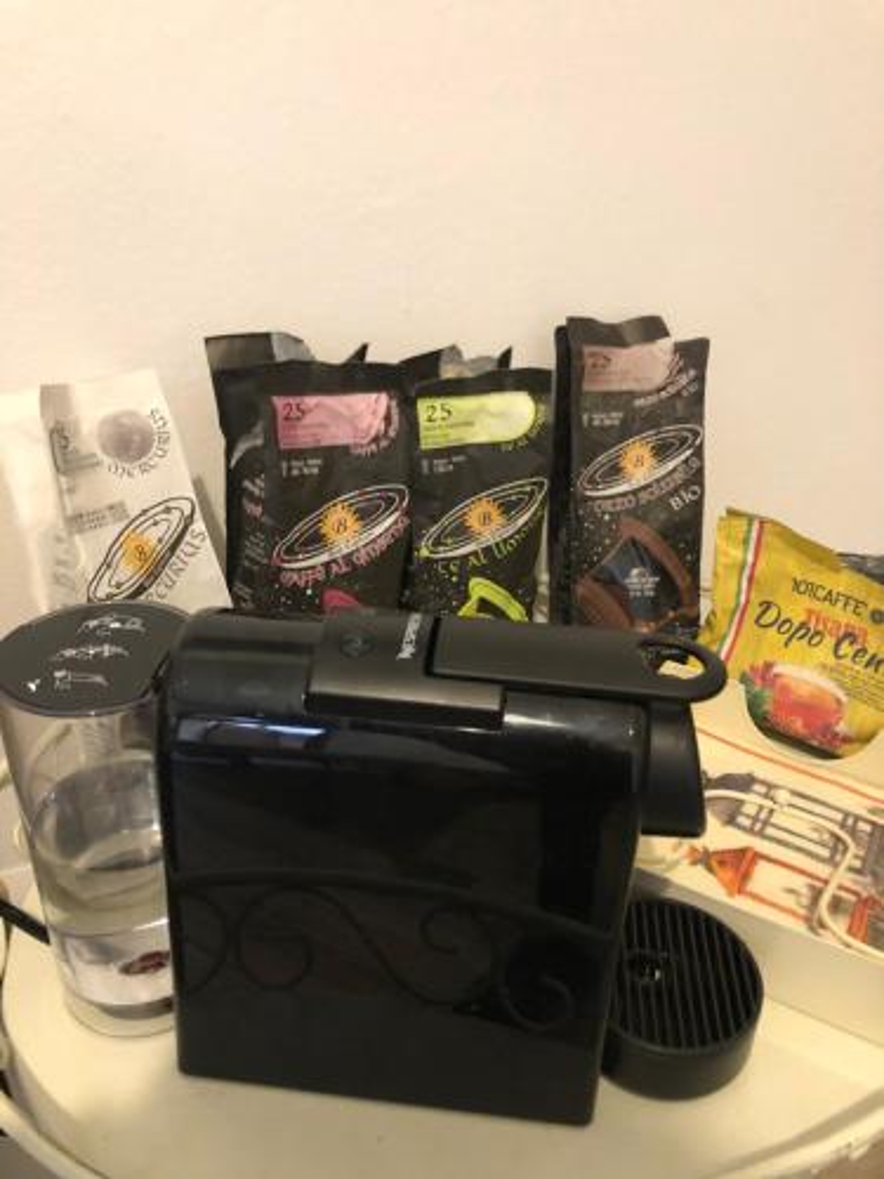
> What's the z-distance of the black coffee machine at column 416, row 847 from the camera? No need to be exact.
66 cm or so.
